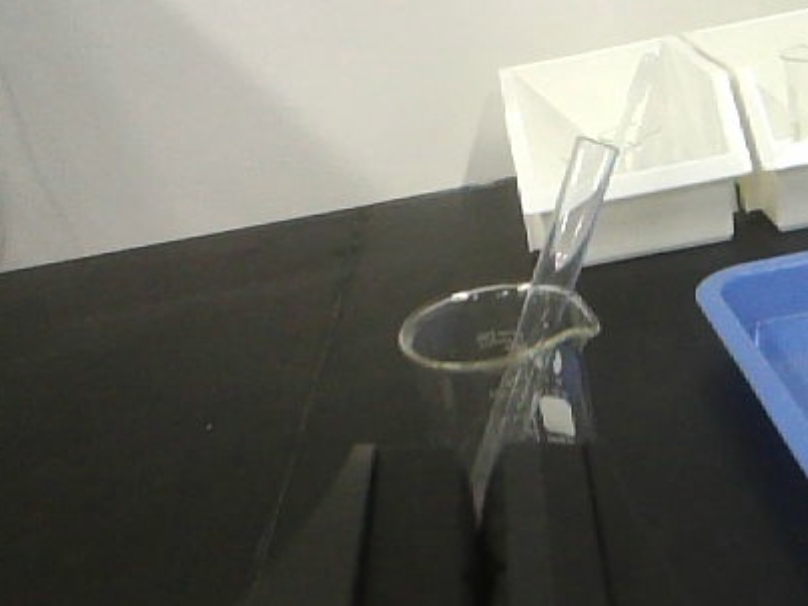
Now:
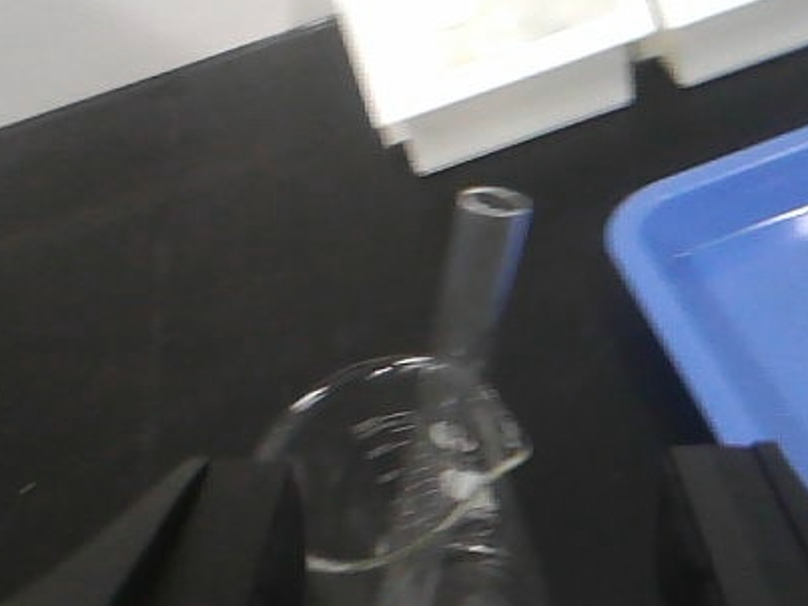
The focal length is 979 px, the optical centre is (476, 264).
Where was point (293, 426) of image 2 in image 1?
[436, 317]
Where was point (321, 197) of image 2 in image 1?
[470, 281]
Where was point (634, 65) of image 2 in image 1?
[742, 214]
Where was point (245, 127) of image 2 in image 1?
[416, 239]
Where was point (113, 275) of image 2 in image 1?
[296, 317]
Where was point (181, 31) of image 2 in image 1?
[378, 175]
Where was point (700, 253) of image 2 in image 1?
[774, 323]
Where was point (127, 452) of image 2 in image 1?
[290, 414]
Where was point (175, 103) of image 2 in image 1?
[363, 224]
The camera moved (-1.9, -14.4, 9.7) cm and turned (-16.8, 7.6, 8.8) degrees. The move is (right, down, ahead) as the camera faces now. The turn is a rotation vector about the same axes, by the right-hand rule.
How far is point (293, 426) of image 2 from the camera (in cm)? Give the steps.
Match in image 1: (436, 317)
Lens distortion: small
With the camera's turn undone = (436, 317) rotated by (16.8, -7.6, -8.8) degrees = (287, 41)
Disparity in y = 41 - 426 = -385 px
Pixels from centre = 41 - 264 = -223 px
Depth = (focal length * move down - pixels from centre * move ahead) / disparity = (979 * (-14.4) - (-223) * 9.7) / (-385) = (-14097.6 - (-2163.1)) / (-385) = -11934.5 / (-385) = 31.0 cm
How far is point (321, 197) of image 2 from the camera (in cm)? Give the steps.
Match in image 1: (470, 281)
Lens distortion: small
With the camera's turn undone = (470, 281) rotated by (16.8, -7.6, -8.8) degrees = (316, -3)
Disparity in y = -3 - 197 = -200 px
Pixels from centre = -3 - 264 = -267 px
Depth = (focal length * move down - pixels from centre * move ahead) / disparity = (979 * (-14.4) - (-267) * 9.7) / (-200) = (-14097.6 - (-2589.9)) / (-200) = -11507.7 / (-200) = 57.5 cm
